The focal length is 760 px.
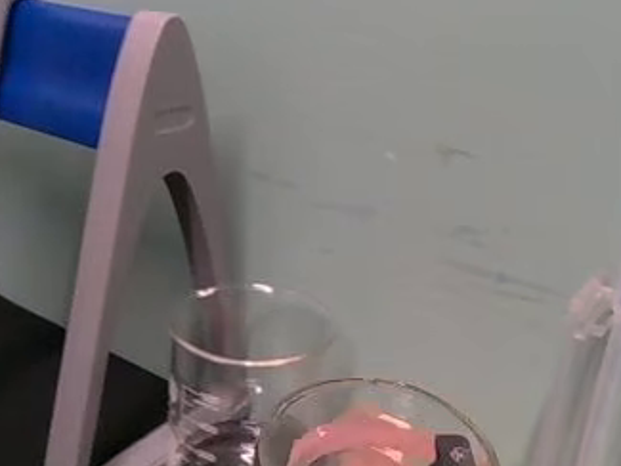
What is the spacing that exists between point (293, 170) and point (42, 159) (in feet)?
0.77

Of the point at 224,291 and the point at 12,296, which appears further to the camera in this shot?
the point at 12,296

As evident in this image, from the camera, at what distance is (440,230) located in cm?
40.6

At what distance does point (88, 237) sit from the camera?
1.235ft

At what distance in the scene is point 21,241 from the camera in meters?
0.62

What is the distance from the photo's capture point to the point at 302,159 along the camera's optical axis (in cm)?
44.6

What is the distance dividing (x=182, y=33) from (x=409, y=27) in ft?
0.38

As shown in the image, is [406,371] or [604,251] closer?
[604,251]

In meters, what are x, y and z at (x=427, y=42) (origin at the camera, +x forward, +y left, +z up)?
(0.383, -0.060, 0.097)

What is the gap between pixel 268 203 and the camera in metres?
0.47

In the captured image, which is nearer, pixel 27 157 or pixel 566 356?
pixel 566 356

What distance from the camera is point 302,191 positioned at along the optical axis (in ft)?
1.48

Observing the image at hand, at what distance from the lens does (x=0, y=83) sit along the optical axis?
0.42m

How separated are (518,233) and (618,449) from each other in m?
0.12

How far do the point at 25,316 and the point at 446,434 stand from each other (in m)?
0.54

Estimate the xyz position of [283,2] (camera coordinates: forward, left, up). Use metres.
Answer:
(0.425, 0.015, 0.130)

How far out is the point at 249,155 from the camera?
468mm

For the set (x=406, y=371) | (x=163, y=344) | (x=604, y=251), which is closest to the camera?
(x=604, y=251)

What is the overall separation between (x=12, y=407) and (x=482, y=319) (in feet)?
1.04

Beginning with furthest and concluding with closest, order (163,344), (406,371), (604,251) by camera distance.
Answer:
(163,344), (406,371), (604,251)

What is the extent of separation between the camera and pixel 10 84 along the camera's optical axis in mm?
413

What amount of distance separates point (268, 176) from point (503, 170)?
0.492 feet

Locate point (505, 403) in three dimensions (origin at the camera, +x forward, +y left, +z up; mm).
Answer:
(409, -107, -93)
